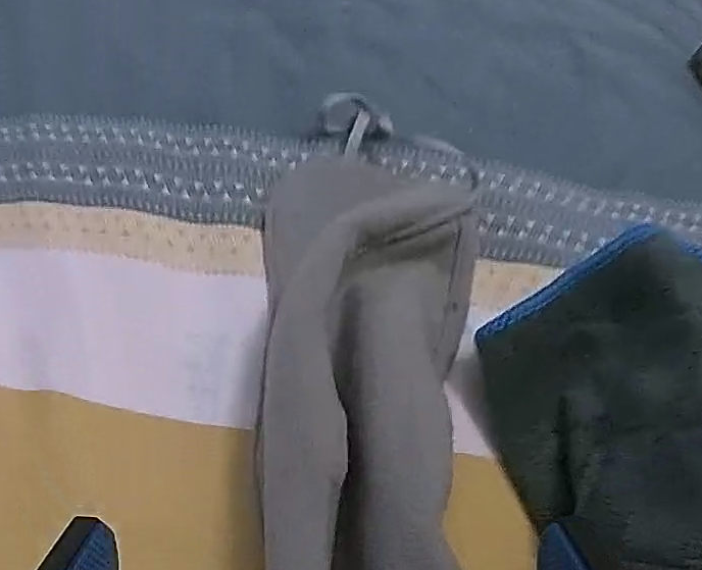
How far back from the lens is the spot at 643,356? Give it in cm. approximately 15.8 cm
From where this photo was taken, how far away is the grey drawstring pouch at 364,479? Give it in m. approximately 0.147 m
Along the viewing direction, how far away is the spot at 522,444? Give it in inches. approximately 6.8 in
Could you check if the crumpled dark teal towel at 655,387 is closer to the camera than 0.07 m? no
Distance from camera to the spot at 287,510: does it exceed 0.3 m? no
